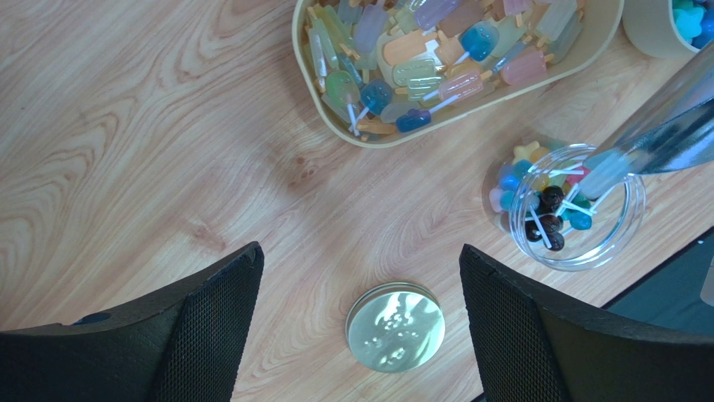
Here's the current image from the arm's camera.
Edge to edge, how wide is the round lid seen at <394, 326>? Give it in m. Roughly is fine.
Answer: 0.08 meters
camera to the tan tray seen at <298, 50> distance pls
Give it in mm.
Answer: 217 millimeters
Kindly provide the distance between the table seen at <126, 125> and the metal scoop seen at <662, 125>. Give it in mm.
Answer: 301 millimeters
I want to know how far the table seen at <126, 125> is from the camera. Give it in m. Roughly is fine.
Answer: 0.24 meters
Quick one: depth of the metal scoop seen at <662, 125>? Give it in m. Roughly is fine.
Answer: 0.15 meters
